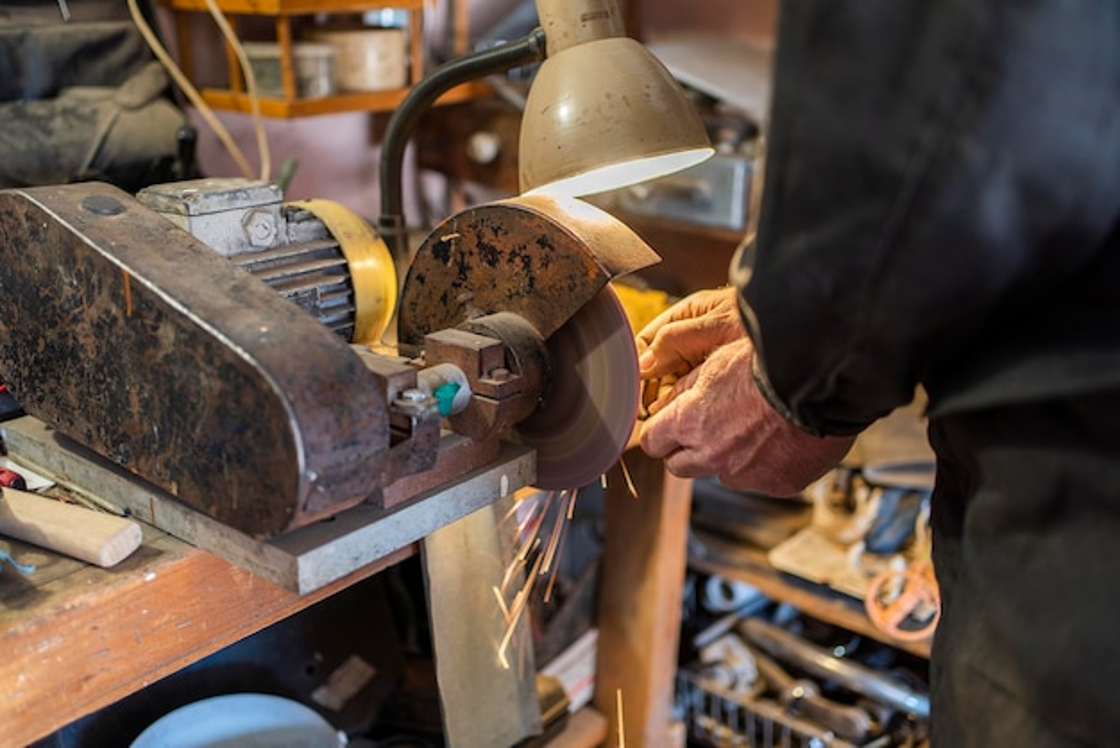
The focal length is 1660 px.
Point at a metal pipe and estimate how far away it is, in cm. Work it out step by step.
Location: (421, 106)
Edges: (380, 226), (535, 29)
Size in pixels = sqrt((535 - 380)^2 + (226 - 29)^2) = 251 px
Real size ≈ 24.0 cm
Depth = focal length * real size / size in pixels = 1660 * 24.0 / 251 = 158.7 cm
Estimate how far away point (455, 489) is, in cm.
127.3
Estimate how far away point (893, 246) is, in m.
1.032
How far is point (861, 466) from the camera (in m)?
2.093
